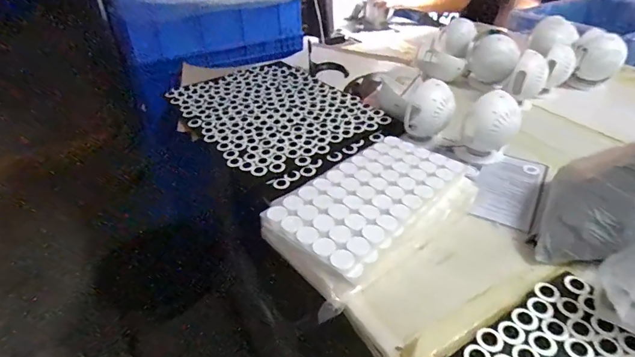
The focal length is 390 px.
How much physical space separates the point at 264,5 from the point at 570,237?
0.93 metres

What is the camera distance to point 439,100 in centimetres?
73.3

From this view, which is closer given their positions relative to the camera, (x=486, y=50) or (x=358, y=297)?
(x=358, y=297)

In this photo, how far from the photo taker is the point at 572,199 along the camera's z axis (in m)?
0.54

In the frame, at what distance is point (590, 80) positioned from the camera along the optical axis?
1.00 metres

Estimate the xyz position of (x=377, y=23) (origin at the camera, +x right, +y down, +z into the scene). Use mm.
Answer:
(230, -596, 1496)

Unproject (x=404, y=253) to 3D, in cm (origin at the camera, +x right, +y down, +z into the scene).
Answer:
(12.3, 10.5, 54.5)

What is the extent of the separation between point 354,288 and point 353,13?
1.47m

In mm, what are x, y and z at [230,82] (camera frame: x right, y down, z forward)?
(-225, -248, 999)

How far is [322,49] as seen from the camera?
1201 mm

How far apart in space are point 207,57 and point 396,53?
1.876 ft

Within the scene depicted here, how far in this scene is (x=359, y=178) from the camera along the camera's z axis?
61.0cm

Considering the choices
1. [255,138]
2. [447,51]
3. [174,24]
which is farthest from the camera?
[447,51]

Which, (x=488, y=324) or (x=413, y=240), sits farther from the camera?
(x=413, y=240)

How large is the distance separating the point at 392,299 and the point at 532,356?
0.16 m

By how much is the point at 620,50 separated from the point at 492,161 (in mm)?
532

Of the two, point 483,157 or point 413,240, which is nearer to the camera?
point 413,240

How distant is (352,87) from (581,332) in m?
0.73

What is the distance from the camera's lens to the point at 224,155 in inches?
29.06

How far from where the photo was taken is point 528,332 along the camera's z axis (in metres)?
0.45

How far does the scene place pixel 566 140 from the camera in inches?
36.15

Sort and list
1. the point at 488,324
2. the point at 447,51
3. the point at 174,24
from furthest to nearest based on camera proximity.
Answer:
the point at 447,51 → the point at 174,24 → the point at 488,324

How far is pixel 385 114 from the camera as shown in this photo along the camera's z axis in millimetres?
841
